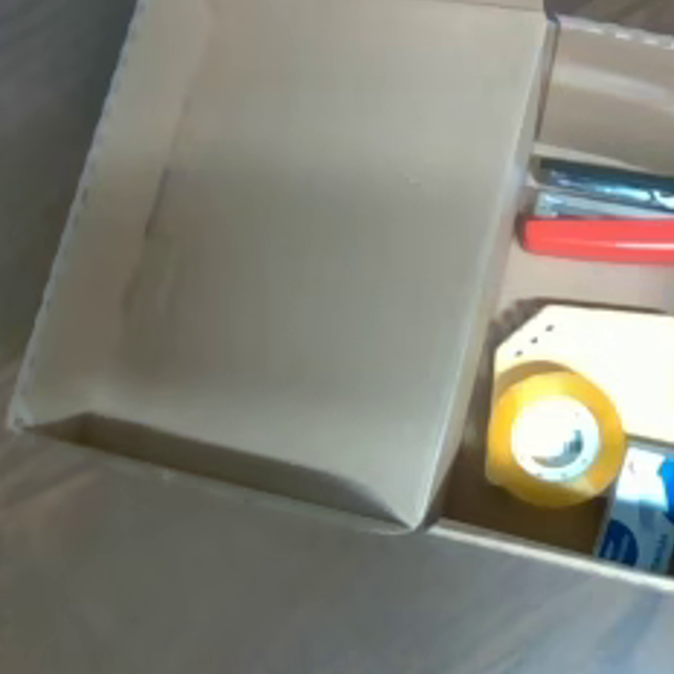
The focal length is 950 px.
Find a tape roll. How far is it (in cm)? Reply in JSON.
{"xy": [553, 425], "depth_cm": 39.5}
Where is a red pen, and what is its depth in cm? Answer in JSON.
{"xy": [573, 239], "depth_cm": 41.2}
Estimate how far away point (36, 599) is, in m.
0.42
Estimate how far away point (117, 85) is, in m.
0.34
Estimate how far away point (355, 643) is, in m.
0.41
